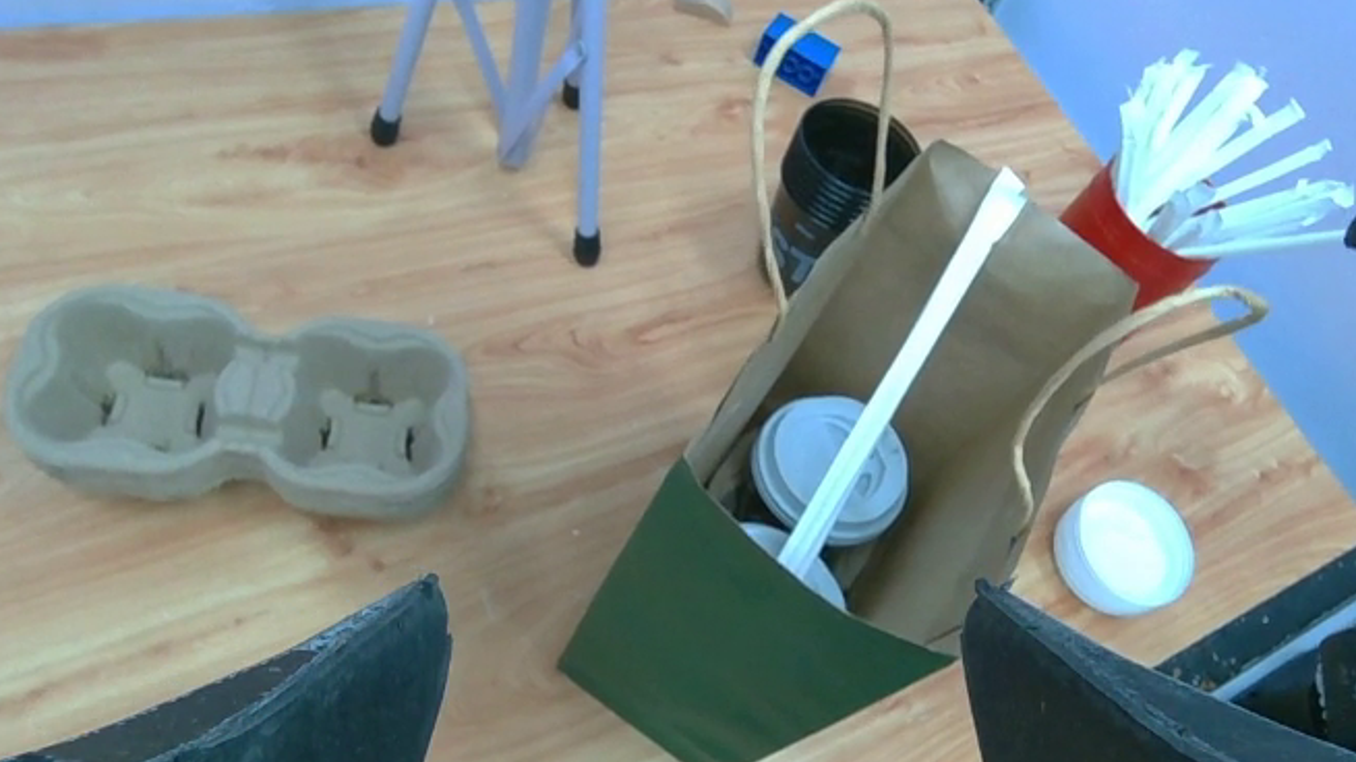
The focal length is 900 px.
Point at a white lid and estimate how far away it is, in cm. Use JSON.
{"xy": [1121, 547], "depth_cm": 62.9}
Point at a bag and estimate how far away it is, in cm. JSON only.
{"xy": [725, 661], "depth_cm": 36.2}
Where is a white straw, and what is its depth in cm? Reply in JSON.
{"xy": [1005, 197], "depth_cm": 39.2}
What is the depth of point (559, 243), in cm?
64.8
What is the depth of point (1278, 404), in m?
0.803
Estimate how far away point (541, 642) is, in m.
0.518
